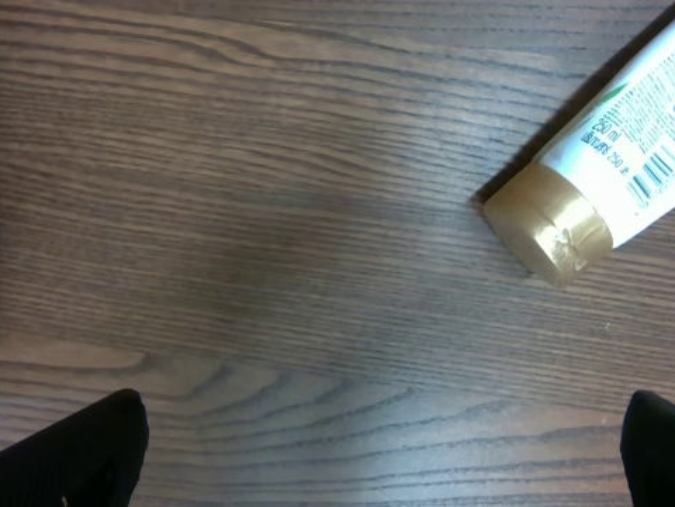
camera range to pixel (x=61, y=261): 24.0 cm
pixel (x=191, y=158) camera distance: 22.3 cm
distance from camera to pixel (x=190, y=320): 23.7 cm
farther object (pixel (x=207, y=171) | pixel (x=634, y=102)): pixel (x=207, y=171)
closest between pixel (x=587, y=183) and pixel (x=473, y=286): pixel (x=587, y=183)
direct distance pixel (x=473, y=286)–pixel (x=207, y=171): 13.9 cm
